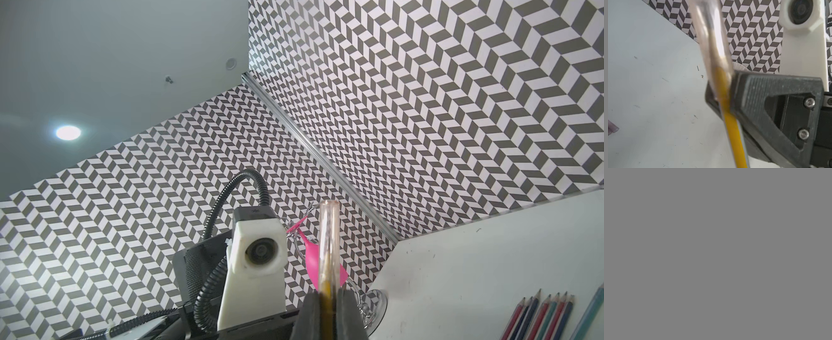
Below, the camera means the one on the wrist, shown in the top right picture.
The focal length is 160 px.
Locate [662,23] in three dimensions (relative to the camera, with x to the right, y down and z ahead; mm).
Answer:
(-171, -178, 610)

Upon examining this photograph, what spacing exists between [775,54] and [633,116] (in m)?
0.50

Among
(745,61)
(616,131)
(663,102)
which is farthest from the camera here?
(745,61)

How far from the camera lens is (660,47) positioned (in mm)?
520

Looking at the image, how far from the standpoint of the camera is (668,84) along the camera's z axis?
438mm

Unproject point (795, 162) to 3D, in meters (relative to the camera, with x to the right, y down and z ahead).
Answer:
(0.044, 0.044, 0.081)

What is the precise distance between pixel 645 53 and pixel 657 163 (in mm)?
275

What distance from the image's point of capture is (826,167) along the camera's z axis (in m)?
0.09

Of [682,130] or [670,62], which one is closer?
[682,130]

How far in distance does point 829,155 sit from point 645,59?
46.2cm

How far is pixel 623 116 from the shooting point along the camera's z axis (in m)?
0.34

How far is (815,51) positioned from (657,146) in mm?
313

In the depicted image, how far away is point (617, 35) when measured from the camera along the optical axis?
1.575 ft

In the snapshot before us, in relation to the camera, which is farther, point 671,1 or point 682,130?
point 671,1

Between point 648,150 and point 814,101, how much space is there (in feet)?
1.02

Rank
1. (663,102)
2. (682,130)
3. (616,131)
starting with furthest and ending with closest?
(663,102) → (682,130) → (616,131)

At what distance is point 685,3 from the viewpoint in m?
0.65

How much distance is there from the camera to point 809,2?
4.93 inches

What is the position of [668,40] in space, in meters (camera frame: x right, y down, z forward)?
(-0.146, -0.117, 0.561)

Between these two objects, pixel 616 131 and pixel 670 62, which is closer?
pixel 616 131

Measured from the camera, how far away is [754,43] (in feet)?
2.07

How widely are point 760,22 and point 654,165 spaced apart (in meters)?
0.52

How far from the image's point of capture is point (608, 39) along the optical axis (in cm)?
45.9
